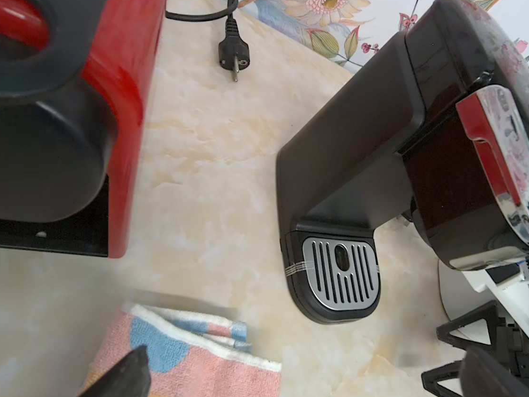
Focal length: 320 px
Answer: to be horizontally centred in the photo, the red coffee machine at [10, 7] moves right.
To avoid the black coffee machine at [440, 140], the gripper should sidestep left.
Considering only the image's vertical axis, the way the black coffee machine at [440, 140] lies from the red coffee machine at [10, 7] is down.
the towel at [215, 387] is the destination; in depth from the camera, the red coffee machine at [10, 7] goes farther
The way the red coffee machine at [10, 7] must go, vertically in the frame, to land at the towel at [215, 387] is down.
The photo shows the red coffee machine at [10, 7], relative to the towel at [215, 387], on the left.
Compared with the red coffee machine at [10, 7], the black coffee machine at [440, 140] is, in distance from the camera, farther.
